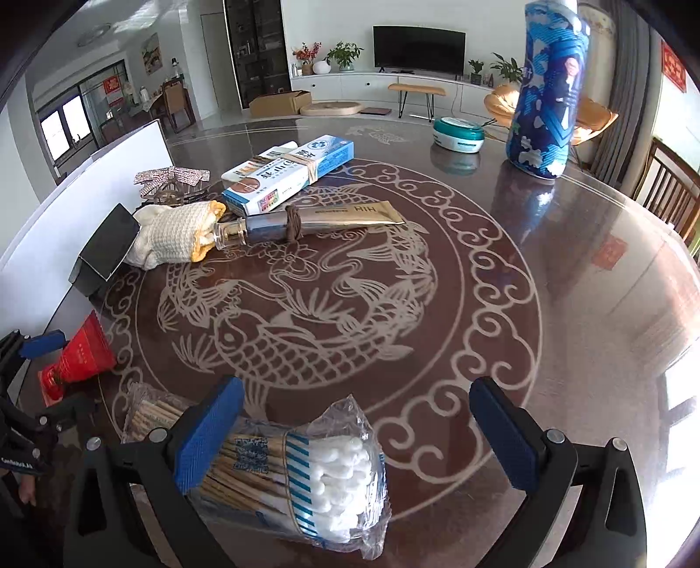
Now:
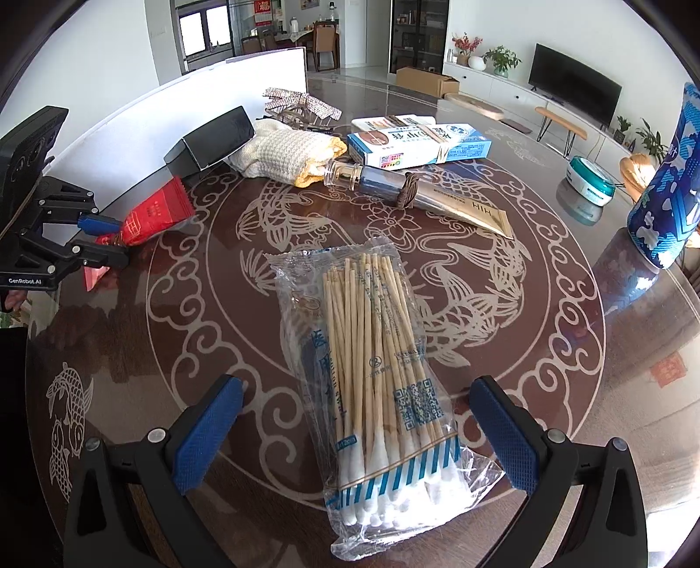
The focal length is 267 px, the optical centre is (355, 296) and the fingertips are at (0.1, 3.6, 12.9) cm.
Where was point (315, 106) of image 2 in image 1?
[184, 176]
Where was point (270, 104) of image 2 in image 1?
[144, 189]
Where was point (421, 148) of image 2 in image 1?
[291, 177]
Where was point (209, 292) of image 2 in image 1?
[163, 393]
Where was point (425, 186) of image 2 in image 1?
[307, 212]
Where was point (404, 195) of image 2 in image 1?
[291, 228]
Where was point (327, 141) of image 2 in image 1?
[206, 207]
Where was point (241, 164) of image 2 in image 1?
[138, 259]
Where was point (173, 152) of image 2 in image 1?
[75, 271]
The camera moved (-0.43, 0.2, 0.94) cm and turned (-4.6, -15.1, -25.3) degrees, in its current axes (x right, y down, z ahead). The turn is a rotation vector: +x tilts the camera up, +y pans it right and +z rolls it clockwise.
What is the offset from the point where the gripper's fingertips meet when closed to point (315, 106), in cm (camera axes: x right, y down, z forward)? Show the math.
In image 1: (184, 176)
Lens distortion: too large to triangulate
Estimated depth ≈ 22.2 cm
Right of the camera ≈ -4.1 cm
Down from the camera ≈ -19.6 cm
From the fingertips = (right, down, depth) − fingertips = (-4.1, -19.6, 22.2) − (0.1, 3.6, 12.9) = (-4.2, -23.2, 9.3) cm
Is that point where the fingertips would close? no
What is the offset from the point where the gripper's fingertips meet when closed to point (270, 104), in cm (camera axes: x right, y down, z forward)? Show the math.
In image 1: (144, 189)
Lens distortion: too large to triangulate
Estimated depth ≈ 21.3 cm
Right of the camera ≈ -8.8 cm
Down from the camera ≈ -20.0 cm
From the fingertips = (right, down, depth) − fingertips = (-8.8, -20.0, 21.3) − (0.1, 3.6, 12.9) = (-8.9, -23.6, 8.4) cm
Is that point where the fingertips would close? no
